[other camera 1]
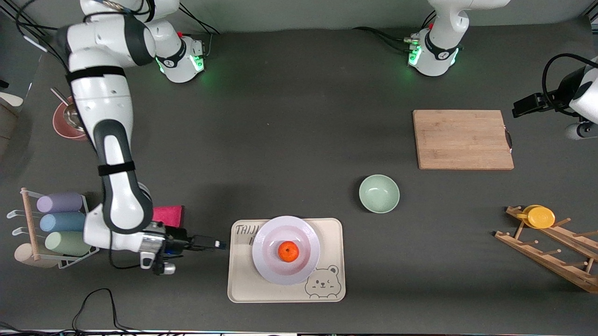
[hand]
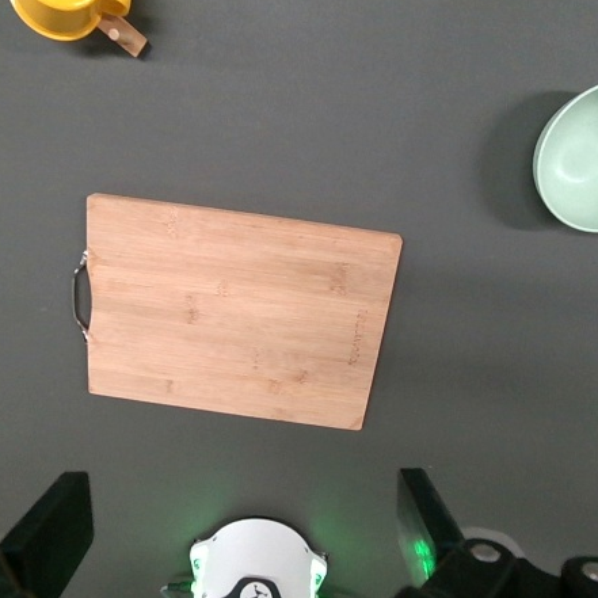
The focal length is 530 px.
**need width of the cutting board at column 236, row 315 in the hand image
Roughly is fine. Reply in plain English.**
0.33 m or so.

